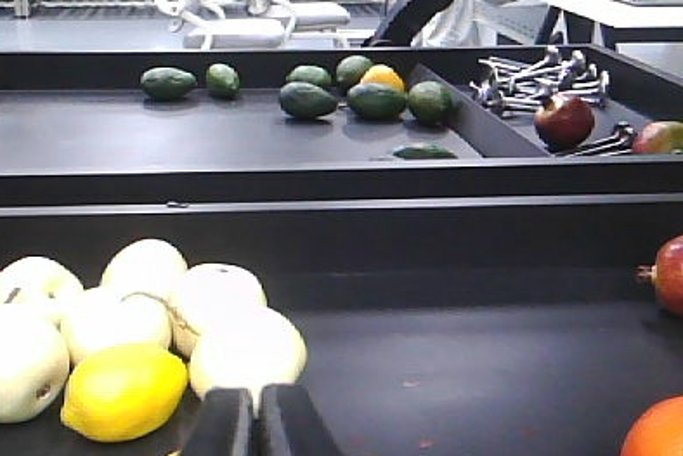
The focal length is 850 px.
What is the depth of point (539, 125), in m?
1.212
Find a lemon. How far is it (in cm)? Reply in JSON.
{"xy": [123, 392], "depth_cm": 57.7}
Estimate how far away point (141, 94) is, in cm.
156.1
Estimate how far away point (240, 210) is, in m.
0.826
